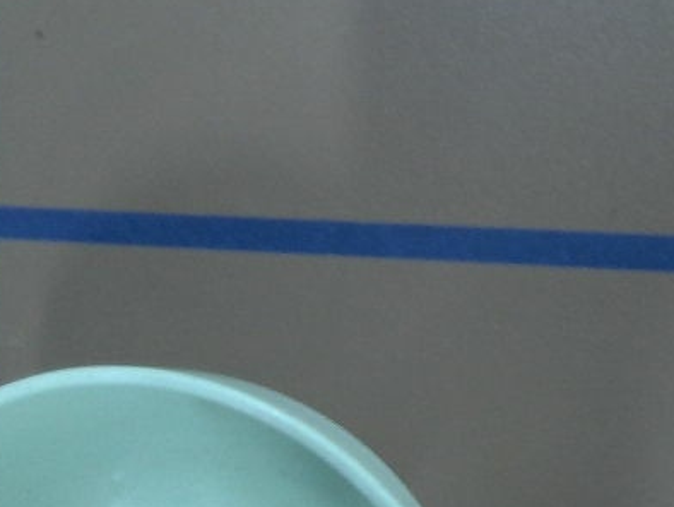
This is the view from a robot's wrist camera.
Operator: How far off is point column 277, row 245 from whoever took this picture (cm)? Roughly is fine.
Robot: 24 centimetres or so.
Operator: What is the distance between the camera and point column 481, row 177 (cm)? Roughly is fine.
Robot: It's 22 centimetres away.
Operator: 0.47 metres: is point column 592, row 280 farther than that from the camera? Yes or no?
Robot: no
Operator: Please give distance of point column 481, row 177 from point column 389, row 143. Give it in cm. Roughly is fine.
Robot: That's roughly 3 centimetres.
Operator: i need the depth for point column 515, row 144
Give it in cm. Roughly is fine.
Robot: 22 centimetres from the camera.
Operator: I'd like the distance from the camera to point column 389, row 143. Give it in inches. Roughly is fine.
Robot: Maybe 9 inches.
